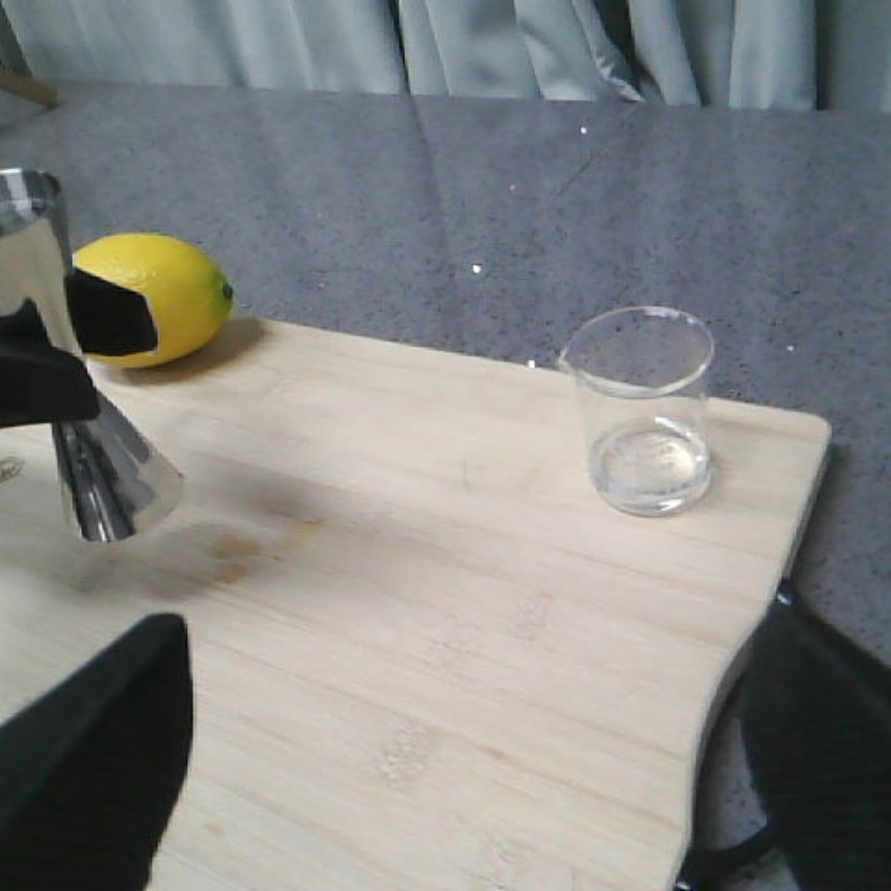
which way from the shiny jigger is the gripper in the image, left or right?
Right
Would moving right or moving left take the gripper away from the lemon?
Right
The shiny jigger is the target. Does the lemon need to go farther from the camera or closer to it to reach it? Answer with one word.
Closer
